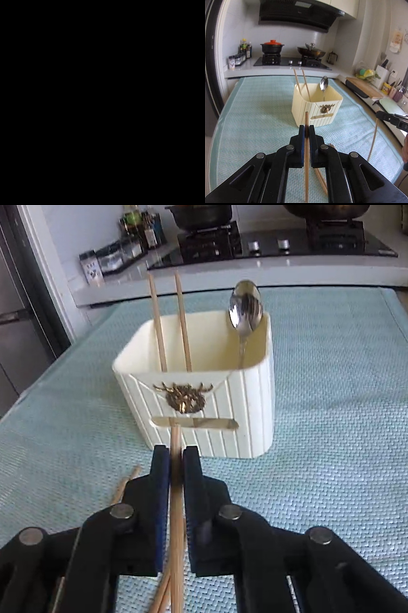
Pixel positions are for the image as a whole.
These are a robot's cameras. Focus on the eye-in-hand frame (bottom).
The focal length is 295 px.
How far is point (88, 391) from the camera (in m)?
0.519
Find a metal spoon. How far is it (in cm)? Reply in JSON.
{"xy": [246, 313], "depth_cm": 32.7}
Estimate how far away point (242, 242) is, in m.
0.922
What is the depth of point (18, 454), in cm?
42.1
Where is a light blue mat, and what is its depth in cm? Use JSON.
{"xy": [346, 427], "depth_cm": 30.9}
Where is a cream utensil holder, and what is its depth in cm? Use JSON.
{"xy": [202, 403], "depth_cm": 28.0}
